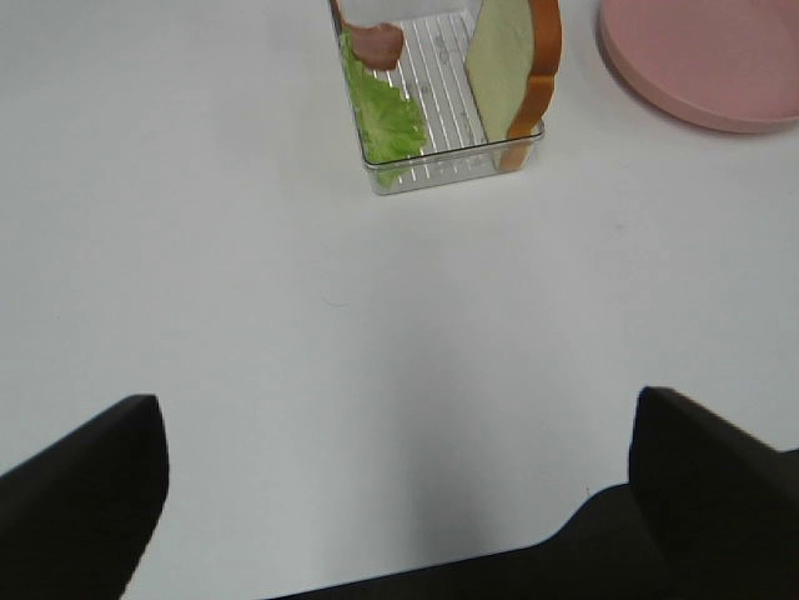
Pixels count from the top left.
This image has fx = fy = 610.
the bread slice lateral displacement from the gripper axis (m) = right by 0.083
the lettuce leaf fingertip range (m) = 0.403
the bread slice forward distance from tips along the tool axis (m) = 0.332
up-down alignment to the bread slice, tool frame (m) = up by 0.067
